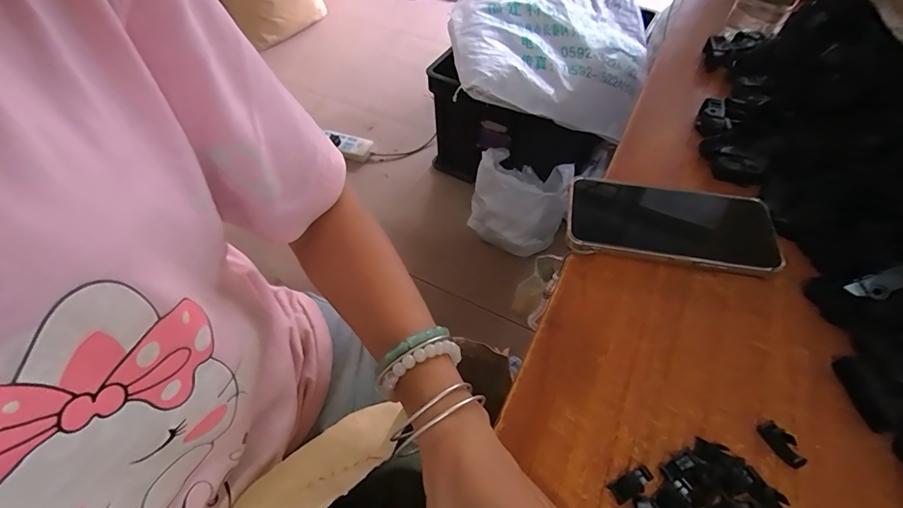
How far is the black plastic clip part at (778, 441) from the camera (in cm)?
25.8
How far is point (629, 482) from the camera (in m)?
0.24
